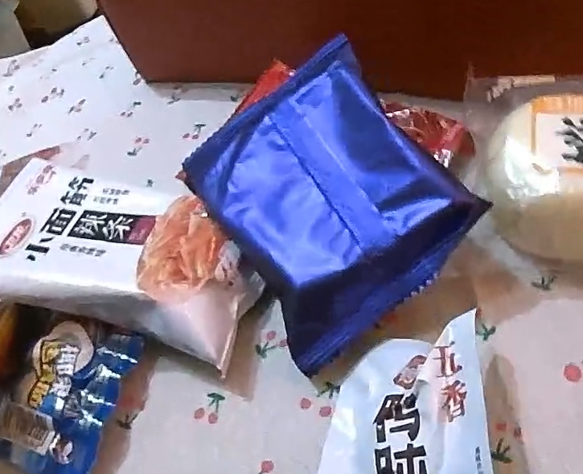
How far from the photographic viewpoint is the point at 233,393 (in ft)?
0.67

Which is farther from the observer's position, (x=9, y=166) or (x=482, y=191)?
(x=9, y=166)

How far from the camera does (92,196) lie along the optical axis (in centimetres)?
24.2

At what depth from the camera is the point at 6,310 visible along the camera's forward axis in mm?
226

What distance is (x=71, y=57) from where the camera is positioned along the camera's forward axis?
16.43 inches

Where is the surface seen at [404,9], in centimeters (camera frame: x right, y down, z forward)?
(4.1, -9.4, 22.9)

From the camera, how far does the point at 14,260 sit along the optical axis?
0.735 ft

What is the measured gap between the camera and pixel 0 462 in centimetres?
22.0

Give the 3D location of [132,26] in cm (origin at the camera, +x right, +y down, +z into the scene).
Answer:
(-9.2, -11.9, 31.3)

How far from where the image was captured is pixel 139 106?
34.0 centimetres

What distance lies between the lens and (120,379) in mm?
212

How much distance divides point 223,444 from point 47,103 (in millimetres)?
299

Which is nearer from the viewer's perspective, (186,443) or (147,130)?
(186,443)

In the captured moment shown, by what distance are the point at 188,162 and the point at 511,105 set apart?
0.12 metres

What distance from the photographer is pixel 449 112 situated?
254mm

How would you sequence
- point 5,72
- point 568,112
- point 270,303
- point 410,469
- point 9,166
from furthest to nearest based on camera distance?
1. point 5,72
2. point 9,166
3. point 270,303
4. point 568,112
5. point 410,469

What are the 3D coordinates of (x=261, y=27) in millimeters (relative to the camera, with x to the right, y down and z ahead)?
(-18, -100, 275)

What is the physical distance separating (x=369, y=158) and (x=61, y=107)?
0.27 m

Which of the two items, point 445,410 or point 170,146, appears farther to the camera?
point 170,146

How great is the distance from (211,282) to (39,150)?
0.709 feet

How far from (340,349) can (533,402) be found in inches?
2.49

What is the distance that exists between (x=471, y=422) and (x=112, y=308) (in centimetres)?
13.3

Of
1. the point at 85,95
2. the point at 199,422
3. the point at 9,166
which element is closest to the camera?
the point at 199,422
